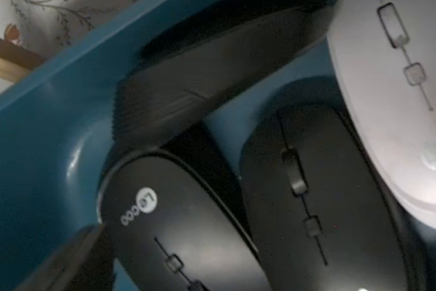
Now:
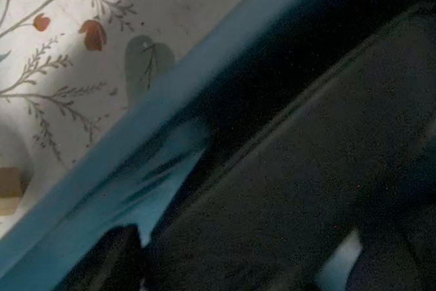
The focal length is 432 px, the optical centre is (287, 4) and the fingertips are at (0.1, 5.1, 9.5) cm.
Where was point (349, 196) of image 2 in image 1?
[240, 77]
